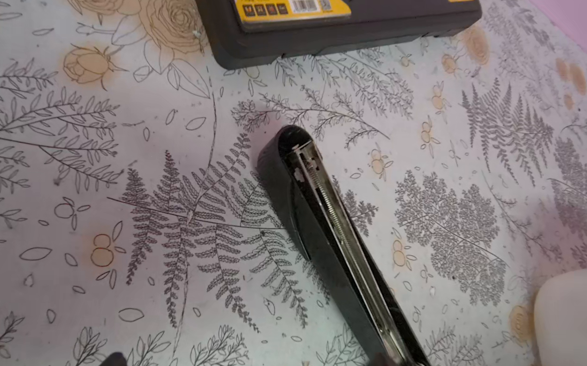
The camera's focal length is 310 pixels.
I'd like the distance from the camera to the surface at (109, 44). (Unit: metres) Answer in JSON.
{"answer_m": 0.144}
How far is the surface at (3, 102) from me, looking through this camera? (Unit: metres) Answer in JSON.
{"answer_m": 0.116}
which is deeper the surface at (402, 136) or the surface at (295, 171)
Answer in JSON.
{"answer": "surface at (402, 136)"}
How far away does the surface at (465, 359) sit from the point where this was shot? (Unit: metres) Answer in JSON.
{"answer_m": 0.237}
The surface at (245, 304) — depth? (Unit: metres) Answer in JSON.
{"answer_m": 0.157}
Distance between the surface at (109, 44) and the surface at (465, 359) please
(Unit: metres) Answer in JSON.
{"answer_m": 0.294}
What is the distance between the camera and the surface at (189, 312)? (Unit: metres) Answer in JSON.
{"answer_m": 0.141}
The surface at (245, 304) is how far from the surface at (3, 102)? (Unit: metres) Answer in JSON.
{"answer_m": 0.139}
